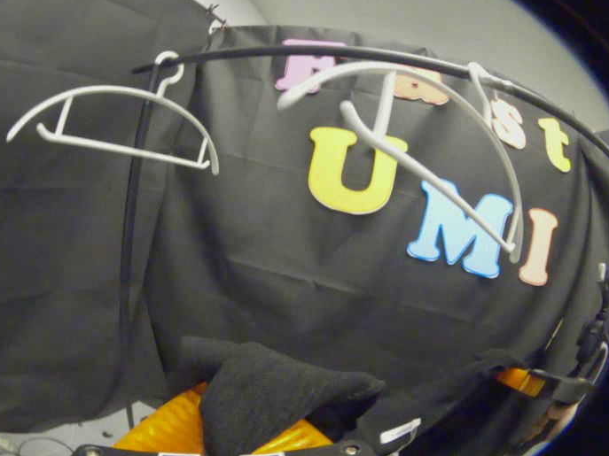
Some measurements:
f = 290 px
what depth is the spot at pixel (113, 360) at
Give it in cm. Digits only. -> 81.8
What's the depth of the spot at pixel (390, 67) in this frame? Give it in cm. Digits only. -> 16.5
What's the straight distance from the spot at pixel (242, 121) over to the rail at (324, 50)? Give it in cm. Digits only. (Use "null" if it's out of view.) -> 85.6
